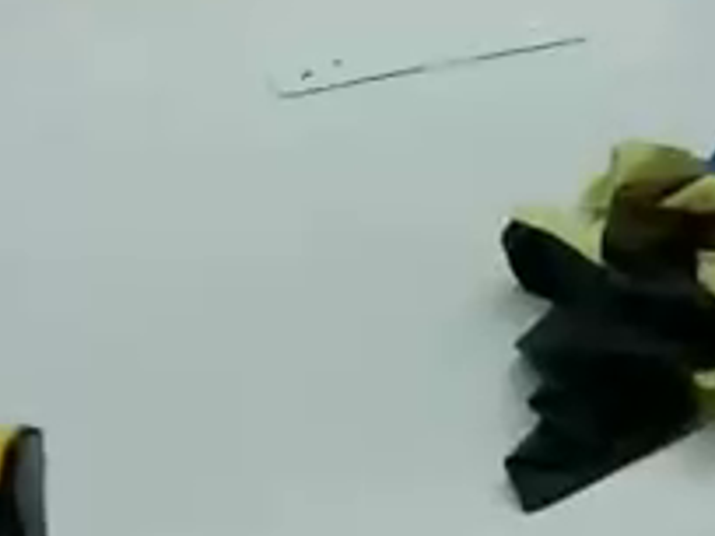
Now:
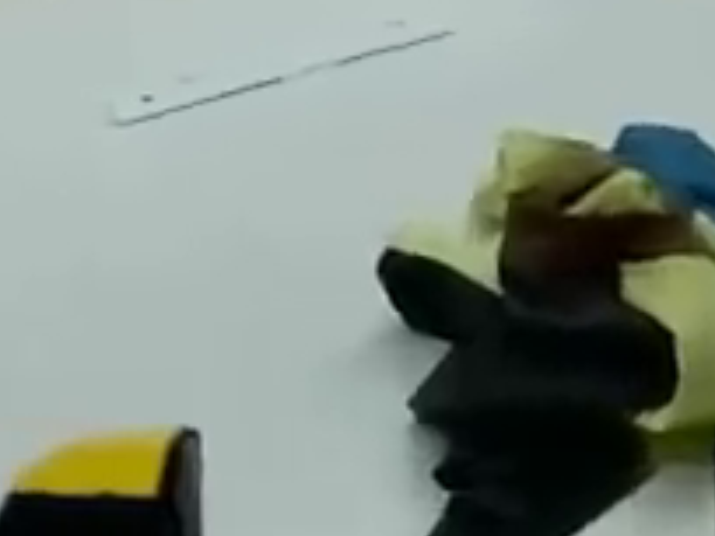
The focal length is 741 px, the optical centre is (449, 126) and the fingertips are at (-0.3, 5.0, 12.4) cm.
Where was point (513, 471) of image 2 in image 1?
[593, 405]
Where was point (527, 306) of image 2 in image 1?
[622, 277]
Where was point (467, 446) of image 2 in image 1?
[560, 381]
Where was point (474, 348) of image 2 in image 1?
[573, 307]
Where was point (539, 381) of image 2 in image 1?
[622, 338]
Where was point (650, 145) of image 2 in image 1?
out of view
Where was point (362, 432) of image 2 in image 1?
[468, 367]
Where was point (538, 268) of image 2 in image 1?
[632, 247]
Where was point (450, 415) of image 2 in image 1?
[549, 355]
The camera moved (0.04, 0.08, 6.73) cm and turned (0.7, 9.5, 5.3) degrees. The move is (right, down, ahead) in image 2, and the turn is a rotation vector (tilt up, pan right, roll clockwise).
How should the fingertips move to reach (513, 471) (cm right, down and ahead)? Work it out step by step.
Match in image 1: (593, 405)
Lens distortion: too large to triangulate
Estimated depth ≈ 23.5 cm
Right of the camera ≈ 2.2 cm
Down from the camera ≈ 11.9 cm
From the fingertips = (right, down, depth) − fingertips = (2.2, 11.9, 23.5) − (-0.3, 5.0, 12.4) = (2.5, 6.9, 11.1) cm
Between the fingers? no
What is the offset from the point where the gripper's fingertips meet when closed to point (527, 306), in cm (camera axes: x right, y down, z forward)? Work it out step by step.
Match in image 1: (622, 277)
Lens distortion: small
With the camera's turn undone = (622, 277) rotated by (-0.7, -9.5, -5.3) degrees = (510, 272)
Parallax in y = 272 − 306 = -34 px
Pixels from centre = 272 − 126 = 146 px
Depth = (focal length × move down − pixels from centre × move ahead) / parallax = (741 × 0.08 − 146 × 6.73) / (-34) = (59.28 − 982.58) / (-34) = -923.3 / (-34) = 27.2 cm
Right of the camera ≈ 2.9 cm
Down from the camera ≈ 6.8 cm
From the fingertips = (right, down, depth) − fingertips = (2.9, 6.8, 27.2) − (-0.3, 5.0, 12.4) = (3.2, 1.8, 14.8) cm
Between the fingers? no
